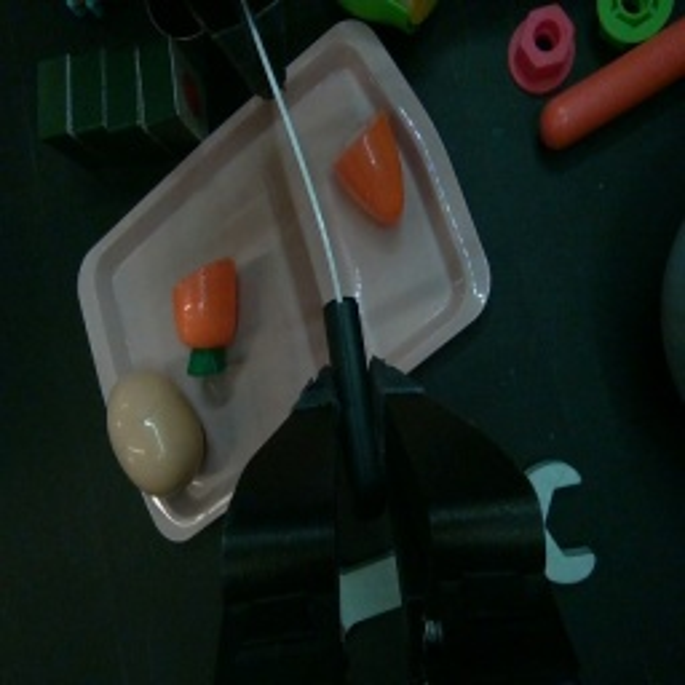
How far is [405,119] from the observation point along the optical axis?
0.742 ft

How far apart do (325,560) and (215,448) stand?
0.618ft

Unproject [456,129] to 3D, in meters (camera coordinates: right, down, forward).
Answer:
(0.062, -0.087, 0.232)

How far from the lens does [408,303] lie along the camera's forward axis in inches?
8.95

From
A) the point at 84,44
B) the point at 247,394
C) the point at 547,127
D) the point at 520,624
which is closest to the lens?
the point at 520,624

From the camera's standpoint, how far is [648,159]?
0.698ft

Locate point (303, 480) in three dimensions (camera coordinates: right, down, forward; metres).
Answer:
(-0.008, 0.020, 0.078)

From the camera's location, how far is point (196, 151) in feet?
0.830

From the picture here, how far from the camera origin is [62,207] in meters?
0.280

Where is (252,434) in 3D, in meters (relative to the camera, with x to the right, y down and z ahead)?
(-0.053, 0.041, 0.241)

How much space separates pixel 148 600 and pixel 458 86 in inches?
11.26

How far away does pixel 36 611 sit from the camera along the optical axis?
0.260 m

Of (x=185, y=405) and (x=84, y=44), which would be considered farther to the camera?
(x=84, y=44)

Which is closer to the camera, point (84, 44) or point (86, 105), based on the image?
point (86, 105)

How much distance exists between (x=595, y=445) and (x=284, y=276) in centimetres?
17.7

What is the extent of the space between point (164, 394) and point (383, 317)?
12.2 cm

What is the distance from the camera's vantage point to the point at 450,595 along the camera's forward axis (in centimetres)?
7.2

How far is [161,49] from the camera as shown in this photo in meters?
0.230

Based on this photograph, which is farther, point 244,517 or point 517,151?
point 517,151

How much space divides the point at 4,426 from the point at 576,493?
1.142 feet

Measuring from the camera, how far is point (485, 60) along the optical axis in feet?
0.760

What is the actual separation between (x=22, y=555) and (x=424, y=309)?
0.276 meters

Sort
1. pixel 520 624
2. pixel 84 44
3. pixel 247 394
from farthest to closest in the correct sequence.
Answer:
pixel 84 44, pixel 247 394, pixel 520 624
